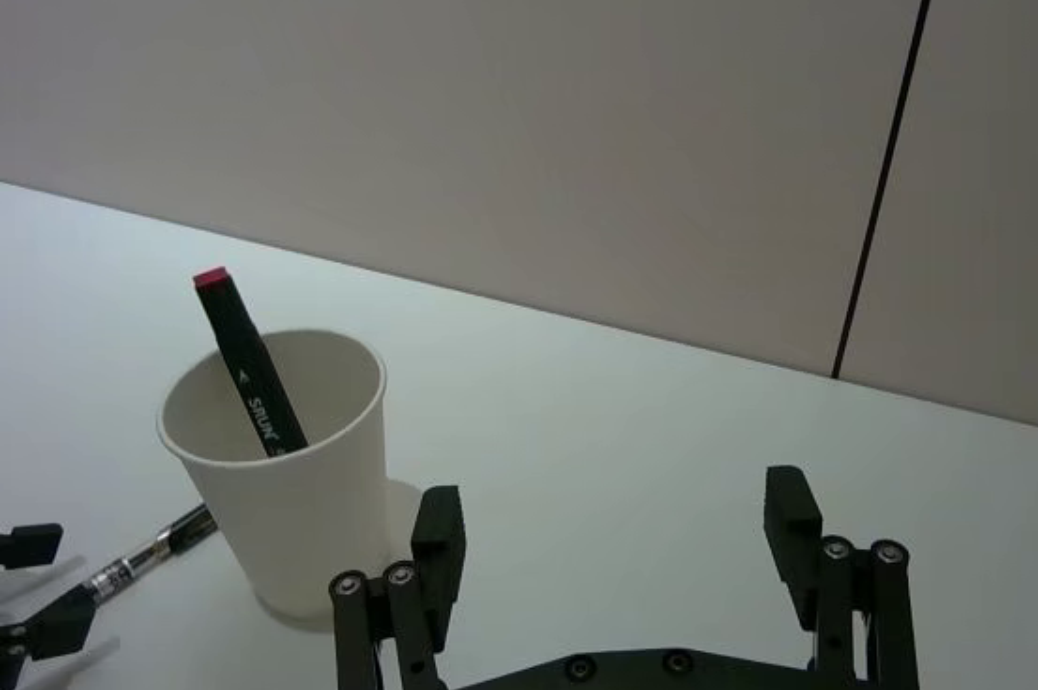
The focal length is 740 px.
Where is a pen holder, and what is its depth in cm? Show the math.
Location: (303, 516)
Edges: (215, 516), (381, 414)
Size in the image = √((381 − 215)² + (516 − 414)²) = 195 px
Physical size ≈ 7.4 cm
Depth = focal length × physical size / size in the image = 740 × 7.4 / 195 = 28.1 cm
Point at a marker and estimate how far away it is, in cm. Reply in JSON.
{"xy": [244, 351], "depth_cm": 31.9}
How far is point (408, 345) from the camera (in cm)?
51.9
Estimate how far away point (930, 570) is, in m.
0.38
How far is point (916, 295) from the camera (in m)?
0.44
